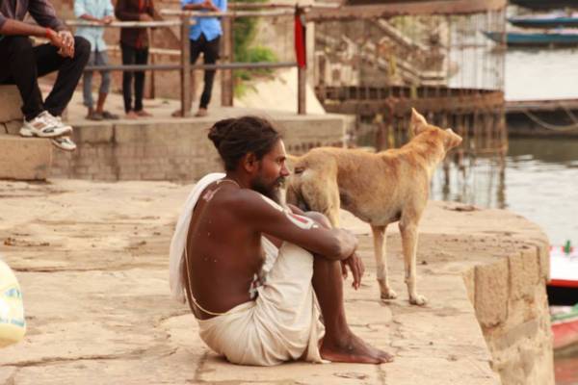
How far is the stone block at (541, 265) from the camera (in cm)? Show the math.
Endpoints: (543, 242), (543, 279)
Actual size ≈ 26.1 cm
Size in the image = 279 − 242 = 37 px
Focal length ≈ 1370 px
Depth = focal length × actual size ÷ size in the image = 1370 × 26.1 ÷ 37 = 966.4 cm
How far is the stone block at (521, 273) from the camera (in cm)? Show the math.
Endpoints: (522, 249), (524, 297)
Actual size ≈ 32.3 cm
Size in the image = √((524 − 522)² + (297 − 249)²) = 48 px
Depth = focal length × actual size ÷ size in the image = 1370 × 32.3 ÷ 48 = 921.9 cm
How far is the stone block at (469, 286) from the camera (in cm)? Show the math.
Endpoints: (469, 268), (472, 305)
Actual size ≈ 23.6 cm
Size in the image = √((472 − 469)² + (305 − 268)²) = 37 px
Depth = focal length × actual size ÷ size in the image = 1370 × 23.6 ÷ 37 = 873.8 cm
